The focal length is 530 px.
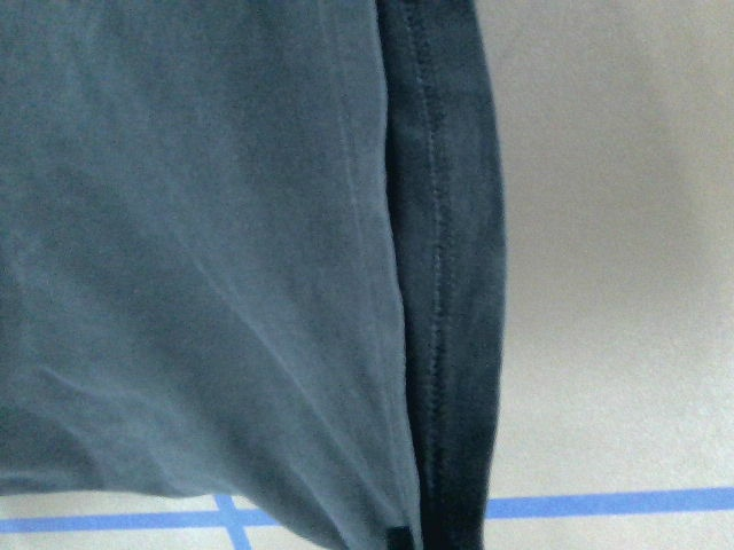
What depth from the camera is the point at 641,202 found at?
0.17m

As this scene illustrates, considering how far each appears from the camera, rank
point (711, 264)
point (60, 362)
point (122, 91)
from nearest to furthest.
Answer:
point (711, 264) < point (122, 91) < point (60, 362)

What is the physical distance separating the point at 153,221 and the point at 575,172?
6.08 inches

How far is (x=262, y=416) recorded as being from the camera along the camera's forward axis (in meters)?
0.23

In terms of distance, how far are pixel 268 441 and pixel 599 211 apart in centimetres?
16.2

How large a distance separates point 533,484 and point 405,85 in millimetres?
159

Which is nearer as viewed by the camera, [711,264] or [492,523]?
[711,264]

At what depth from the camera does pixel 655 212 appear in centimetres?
16.8

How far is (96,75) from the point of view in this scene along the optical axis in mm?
192

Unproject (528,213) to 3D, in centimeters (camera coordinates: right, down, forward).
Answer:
(5.3, -2.0, 17.8)

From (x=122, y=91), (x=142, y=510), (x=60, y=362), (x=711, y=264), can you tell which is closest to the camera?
(x=711, y=264)

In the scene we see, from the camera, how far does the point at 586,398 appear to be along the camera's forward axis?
0.19 meters

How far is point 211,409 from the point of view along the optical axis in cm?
23.5

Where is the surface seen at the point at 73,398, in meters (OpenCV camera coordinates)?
(-0.147, 0.062, 0.263)

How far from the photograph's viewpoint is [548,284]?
0.18 m

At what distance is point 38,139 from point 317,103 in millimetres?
126

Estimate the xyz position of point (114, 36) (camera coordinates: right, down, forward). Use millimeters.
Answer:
(-88, -82, 182)

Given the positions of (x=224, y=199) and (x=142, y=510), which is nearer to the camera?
(x=224, y=199)

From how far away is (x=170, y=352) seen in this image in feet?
0.74

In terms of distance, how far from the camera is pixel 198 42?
0.17m

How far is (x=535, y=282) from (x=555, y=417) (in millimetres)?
55

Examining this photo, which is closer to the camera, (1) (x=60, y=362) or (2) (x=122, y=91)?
(2) (x=122, y=91)

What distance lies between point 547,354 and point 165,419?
173 mm
